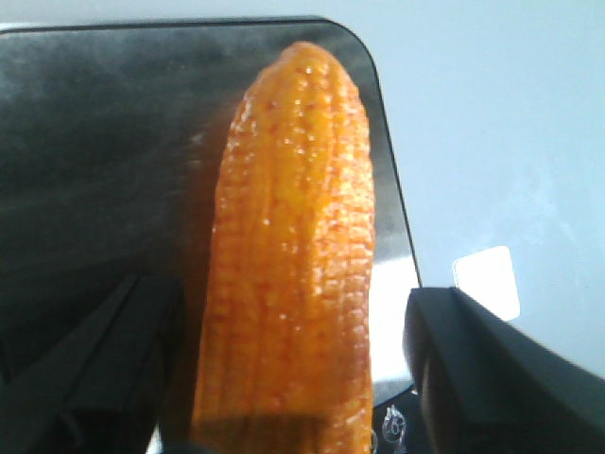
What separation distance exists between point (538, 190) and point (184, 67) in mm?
220

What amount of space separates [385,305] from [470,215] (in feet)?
0.330

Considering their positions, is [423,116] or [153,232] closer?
[153,232]

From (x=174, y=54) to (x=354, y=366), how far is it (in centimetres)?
10.2

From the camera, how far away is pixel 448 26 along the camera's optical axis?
9.73 inches

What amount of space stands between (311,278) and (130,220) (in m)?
0.058

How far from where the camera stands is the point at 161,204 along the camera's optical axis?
13.5 cm

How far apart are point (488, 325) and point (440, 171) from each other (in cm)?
16.0

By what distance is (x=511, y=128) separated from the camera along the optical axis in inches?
10.46

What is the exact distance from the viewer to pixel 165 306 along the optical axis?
0.320ft

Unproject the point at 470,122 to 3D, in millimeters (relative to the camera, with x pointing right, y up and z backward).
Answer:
(90, 45, -251)

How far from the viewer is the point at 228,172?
4.39 inches

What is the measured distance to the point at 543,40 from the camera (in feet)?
0.930

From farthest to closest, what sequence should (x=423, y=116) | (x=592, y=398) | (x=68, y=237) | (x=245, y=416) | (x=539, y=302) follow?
(x=539, y=302) > (x=423, y=116) > (x=68, y=237) > (x=245, y=416) > (x=592, y=398)

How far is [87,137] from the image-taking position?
127 millimetres

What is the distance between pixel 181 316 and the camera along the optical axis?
10.7 centimetres

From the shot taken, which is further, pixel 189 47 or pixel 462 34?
pixel 462 34

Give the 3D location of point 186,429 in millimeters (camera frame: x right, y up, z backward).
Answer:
(-33, -63, -131)

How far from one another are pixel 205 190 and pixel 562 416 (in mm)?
106

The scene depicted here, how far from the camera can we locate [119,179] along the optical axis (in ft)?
0.428

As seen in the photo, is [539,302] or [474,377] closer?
[474,377]

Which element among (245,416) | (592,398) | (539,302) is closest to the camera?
(592,398)

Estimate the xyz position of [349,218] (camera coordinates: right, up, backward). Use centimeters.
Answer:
(1.1, -0.3, -11.4)
